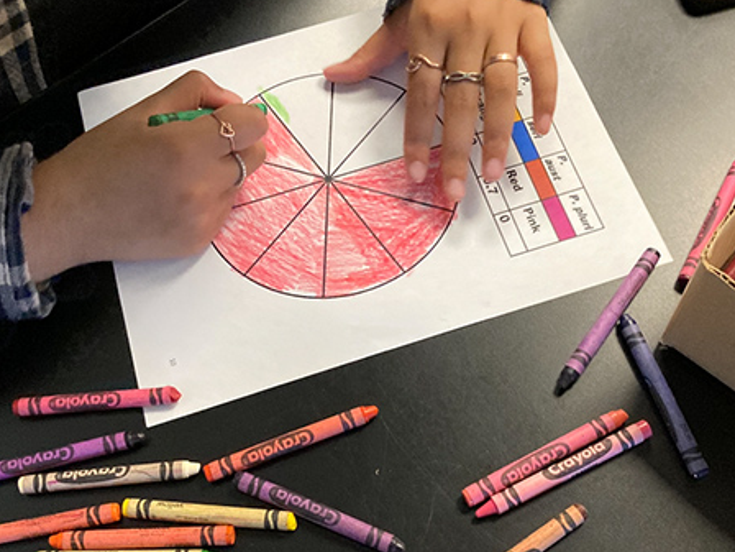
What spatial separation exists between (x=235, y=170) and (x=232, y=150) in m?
0.02

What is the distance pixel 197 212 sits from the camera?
63cm

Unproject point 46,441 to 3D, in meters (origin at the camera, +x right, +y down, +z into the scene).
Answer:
(-0.24, 0.12, 0.59)

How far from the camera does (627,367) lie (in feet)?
1.96

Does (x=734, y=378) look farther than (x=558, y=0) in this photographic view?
No

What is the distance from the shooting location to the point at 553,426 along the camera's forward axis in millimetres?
580

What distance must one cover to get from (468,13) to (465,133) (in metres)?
0.11

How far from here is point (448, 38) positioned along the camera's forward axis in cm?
68

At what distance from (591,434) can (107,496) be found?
353 mm

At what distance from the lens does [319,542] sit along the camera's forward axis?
21.7 inches

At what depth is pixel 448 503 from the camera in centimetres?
56

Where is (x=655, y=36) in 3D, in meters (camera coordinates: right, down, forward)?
(0.27, -0.22, 0.72)

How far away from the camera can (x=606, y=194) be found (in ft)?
2.15

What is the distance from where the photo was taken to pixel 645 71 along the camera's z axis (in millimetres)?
704

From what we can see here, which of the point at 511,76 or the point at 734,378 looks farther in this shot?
the point at 511,76

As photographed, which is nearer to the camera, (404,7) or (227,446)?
(227,446)

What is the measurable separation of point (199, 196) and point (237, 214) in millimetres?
44

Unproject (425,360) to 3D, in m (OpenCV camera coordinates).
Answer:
(0.04, 0.06, 0.60)

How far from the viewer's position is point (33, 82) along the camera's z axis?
749mm

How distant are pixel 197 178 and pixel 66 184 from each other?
11cm

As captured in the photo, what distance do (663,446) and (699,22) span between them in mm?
403
